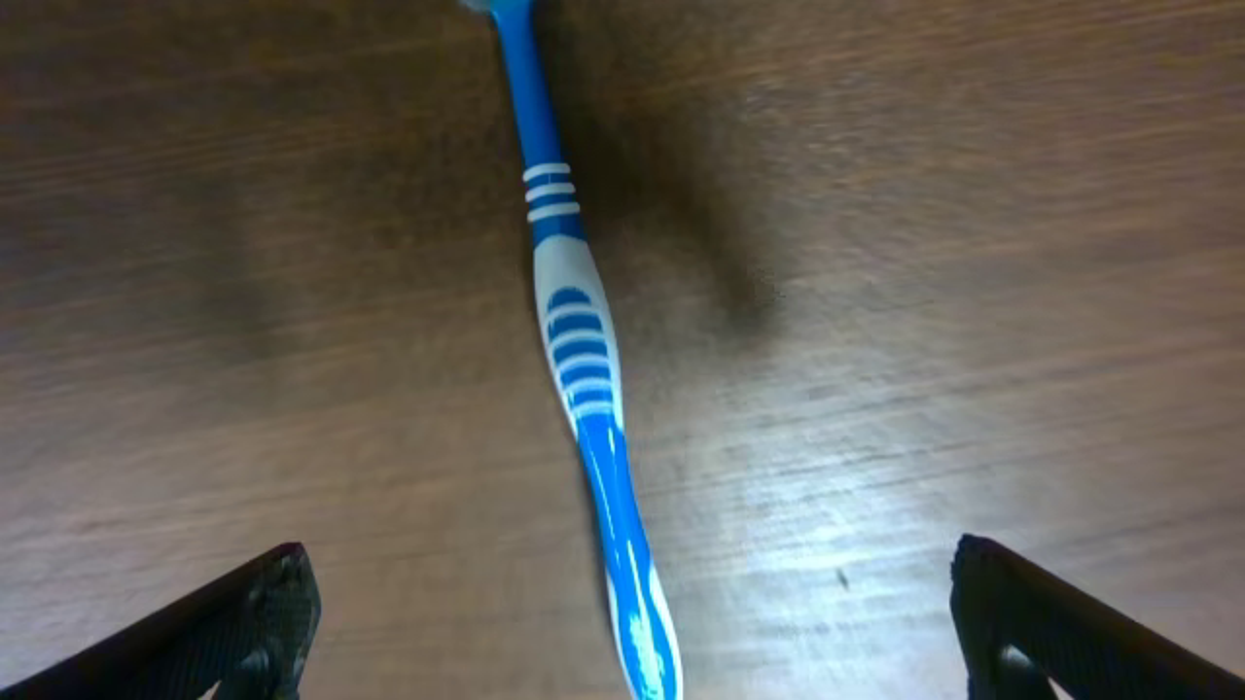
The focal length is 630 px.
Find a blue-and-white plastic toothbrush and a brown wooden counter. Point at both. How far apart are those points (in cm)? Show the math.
Blue-and-white plastic toothbrush: at (580, 370), depth: about 12.3 cm
Brown wooden counter: at (973, 292), depth: about 13.0 cm
Offset in the image plane: about 8.2 cm
Depth offset = 13.0 - 12.3 = 0.7 cm
Distance = sqrt(offset in the image plane^2 + depth offset^2) = sqrt(8.2^2 + 0.7^2) = 8.2 cm
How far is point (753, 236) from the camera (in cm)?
12.4
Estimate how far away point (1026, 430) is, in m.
0.14
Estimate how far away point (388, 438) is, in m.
0.13
